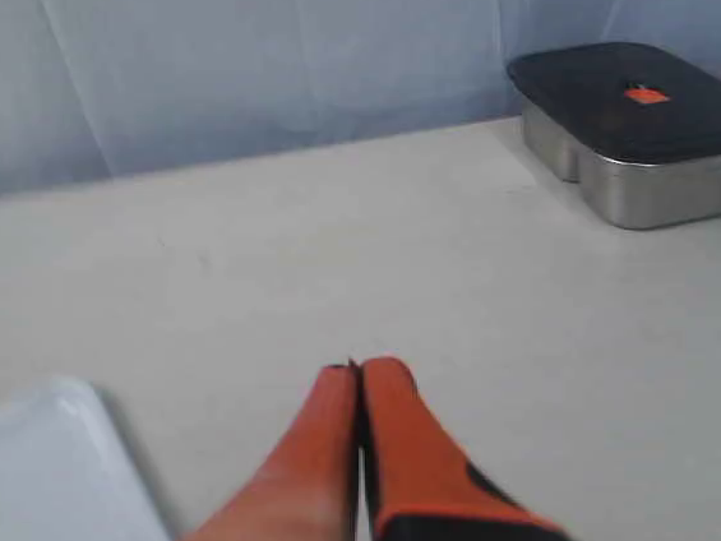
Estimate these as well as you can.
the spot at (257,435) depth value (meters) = 0.360
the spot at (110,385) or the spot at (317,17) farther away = spot at (317,17)
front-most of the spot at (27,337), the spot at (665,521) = spot at (665,521)
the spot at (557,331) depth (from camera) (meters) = 0.400
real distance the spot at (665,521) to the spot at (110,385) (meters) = 0.320
